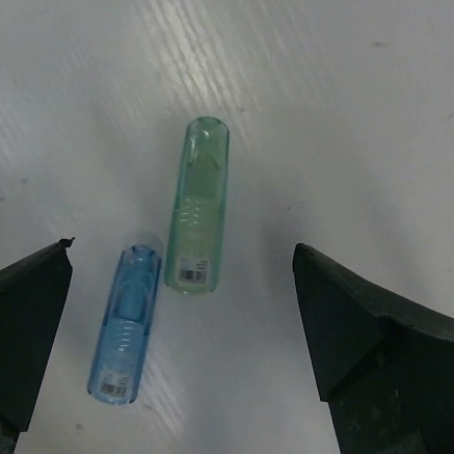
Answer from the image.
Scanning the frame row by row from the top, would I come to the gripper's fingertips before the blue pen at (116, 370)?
yes
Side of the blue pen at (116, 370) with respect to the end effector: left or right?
left
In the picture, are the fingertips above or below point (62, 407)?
above
